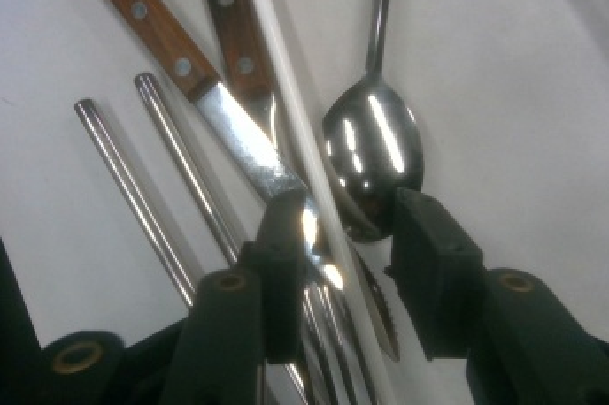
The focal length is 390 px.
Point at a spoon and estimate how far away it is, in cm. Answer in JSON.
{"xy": [370, 135], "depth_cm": 12.4}
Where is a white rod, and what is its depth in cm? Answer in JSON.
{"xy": [305, 144], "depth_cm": 13.3}
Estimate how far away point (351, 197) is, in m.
0.121
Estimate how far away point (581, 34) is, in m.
0.139
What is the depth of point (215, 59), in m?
0.142
